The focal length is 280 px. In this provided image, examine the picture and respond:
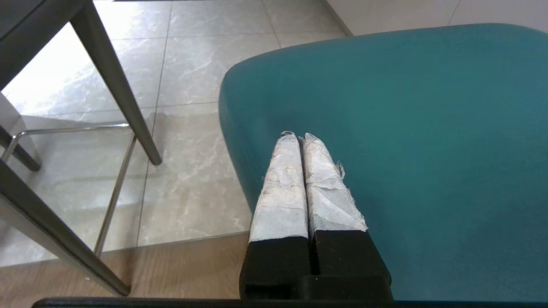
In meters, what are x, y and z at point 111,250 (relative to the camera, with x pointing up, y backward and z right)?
(-0.247, -0.745, -0.441)

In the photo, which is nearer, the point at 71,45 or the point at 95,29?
the point at 95,29

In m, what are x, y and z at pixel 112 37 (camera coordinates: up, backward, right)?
(0.640, -1.465, -0.865)

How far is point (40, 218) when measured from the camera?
0.40 m

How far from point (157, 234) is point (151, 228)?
0.03 meters

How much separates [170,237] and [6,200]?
466 millimetres

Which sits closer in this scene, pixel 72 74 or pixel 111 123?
pixel 111 123

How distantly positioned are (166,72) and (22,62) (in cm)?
98.0

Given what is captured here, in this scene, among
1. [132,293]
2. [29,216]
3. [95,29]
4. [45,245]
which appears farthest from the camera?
[132,293]

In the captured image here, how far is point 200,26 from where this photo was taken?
159.9 cm

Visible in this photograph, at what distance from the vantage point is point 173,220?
811mm

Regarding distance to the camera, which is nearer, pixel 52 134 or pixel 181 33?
pixel 52 134

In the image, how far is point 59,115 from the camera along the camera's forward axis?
106.5cm

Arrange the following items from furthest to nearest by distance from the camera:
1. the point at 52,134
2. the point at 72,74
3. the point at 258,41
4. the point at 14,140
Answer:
the point at 258,41
the point at 72,74
the point at 52,134
the point at 14,140

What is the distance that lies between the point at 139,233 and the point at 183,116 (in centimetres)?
50.0

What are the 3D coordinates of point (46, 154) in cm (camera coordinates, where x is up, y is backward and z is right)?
(1.4, -93.7, -77.6)

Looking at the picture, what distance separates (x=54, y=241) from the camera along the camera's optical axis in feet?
1.41

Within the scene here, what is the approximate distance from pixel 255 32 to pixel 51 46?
103.8 cm

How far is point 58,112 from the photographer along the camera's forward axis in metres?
1.08

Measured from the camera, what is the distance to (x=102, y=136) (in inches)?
39.56

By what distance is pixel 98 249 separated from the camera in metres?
0.62

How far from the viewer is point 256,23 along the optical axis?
5.436ft

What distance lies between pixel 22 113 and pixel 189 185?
0.77 meters
